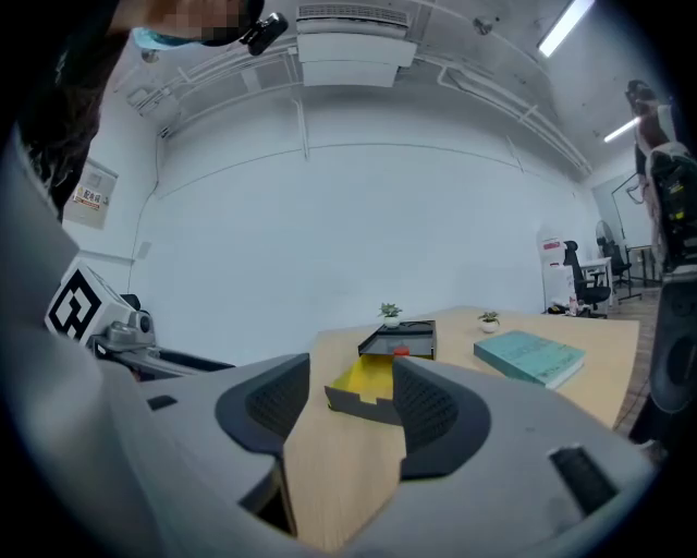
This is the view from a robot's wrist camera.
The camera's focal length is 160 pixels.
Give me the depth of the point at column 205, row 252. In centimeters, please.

103.7 centimeters

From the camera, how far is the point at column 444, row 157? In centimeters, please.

121.2 centimeters

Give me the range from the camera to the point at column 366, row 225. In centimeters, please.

110.7 centimeters

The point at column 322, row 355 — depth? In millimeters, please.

607 millimeters

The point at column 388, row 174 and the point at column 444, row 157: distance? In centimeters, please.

67.2 centimeters

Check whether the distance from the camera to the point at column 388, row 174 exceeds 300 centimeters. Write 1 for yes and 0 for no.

0

